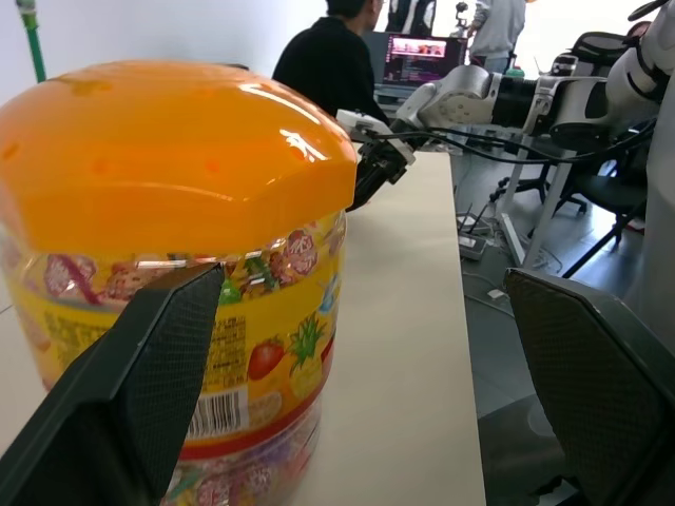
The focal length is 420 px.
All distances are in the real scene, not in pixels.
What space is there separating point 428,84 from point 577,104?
16.0cm

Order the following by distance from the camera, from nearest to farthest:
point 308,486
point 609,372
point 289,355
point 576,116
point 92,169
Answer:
point 609,372 < point 92,169 < point 289,355 < point 308,486 < point 576,116

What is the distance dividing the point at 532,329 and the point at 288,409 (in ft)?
0.38

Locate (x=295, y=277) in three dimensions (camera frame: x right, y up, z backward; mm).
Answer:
(-14, -8, -141)

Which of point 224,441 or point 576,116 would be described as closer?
point 224,441

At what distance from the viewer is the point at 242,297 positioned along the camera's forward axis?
0.13 meters

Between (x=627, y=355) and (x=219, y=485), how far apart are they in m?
0.17

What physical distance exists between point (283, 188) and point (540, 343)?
0.08 m

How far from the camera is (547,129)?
43.5 cm

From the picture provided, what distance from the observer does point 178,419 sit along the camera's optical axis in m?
0.07

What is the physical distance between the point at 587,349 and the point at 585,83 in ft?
1.45

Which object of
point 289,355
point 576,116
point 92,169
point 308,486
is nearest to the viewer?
point 92,169

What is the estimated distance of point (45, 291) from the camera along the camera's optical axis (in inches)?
4.72

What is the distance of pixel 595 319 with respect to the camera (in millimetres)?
70

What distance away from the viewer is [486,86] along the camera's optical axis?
17.40 inches

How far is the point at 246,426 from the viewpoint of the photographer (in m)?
0.16

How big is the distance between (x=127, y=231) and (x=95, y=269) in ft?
0.06

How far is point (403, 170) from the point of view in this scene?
0.49 m

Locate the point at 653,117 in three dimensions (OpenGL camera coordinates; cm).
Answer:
(29.4, 12.8, -38.3)

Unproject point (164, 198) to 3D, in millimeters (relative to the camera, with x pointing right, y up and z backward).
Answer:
(-44, 14, -105)

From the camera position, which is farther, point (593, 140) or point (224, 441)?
point (593, 140)

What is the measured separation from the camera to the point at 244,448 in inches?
6.60
